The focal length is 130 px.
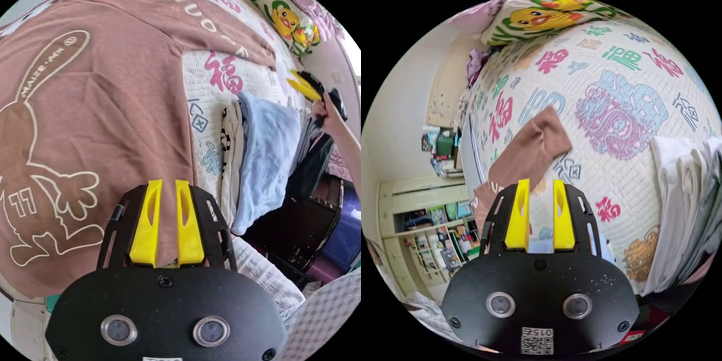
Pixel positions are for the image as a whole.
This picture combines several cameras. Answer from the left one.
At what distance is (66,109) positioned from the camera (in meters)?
0.117

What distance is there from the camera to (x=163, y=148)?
203 millimetres

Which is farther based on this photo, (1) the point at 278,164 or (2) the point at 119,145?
(1) the point at 278,164

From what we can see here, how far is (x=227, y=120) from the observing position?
9.78 inches

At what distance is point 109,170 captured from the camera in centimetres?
16.9

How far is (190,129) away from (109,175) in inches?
6.03

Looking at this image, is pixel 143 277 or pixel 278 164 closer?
pixel 143 277

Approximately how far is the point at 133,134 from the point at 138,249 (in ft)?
0.505

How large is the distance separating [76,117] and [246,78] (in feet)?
1.260

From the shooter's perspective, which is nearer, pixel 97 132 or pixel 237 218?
pixel 97 132

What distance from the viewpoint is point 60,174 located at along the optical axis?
0.445ft

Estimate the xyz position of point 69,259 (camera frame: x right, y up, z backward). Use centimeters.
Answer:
(-20.5, -15.3, -16.1)

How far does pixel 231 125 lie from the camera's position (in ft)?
0.805

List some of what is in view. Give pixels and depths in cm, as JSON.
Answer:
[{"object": "quilted bedspread", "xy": [218, 86], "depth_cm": 22.7}, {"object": "pale blue towel", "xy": [265, 156], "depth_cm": 27.1}, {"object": "pink long sleeve", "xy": [83, 137], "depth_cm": 14.0}]

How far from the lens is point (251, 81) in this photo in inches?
10.34

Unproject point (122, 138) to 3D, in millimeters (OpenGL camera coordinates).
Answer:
(-81, 59, -165)

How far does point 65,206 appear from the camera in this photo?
14.8 centimetres

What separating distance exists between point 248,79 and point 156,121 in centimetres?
29.2
